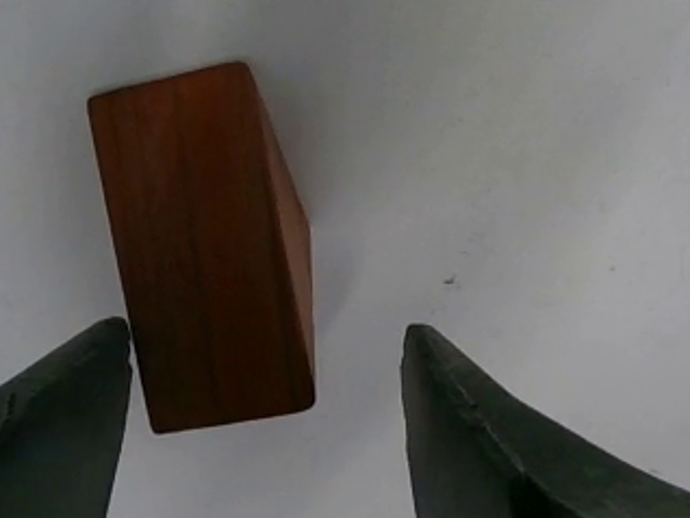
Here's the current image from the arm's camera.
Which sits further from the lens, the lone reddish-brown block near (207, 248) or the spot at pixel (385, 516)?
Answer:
The spot at pixel (385, 516), I'd say.
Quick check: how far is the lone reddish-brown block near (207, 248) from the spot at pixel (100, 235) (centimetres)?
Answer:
They're about 4cm apart.
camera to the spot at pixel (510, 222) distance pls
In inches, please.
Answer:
It's 7in away.
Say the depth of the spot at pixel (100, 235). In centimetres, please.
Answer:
It's about 17cm away.
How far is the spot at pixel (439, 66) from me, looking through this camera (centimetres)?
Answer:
Close to 14cm.
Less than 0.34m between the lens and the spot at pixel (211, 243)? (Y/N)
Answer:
Y
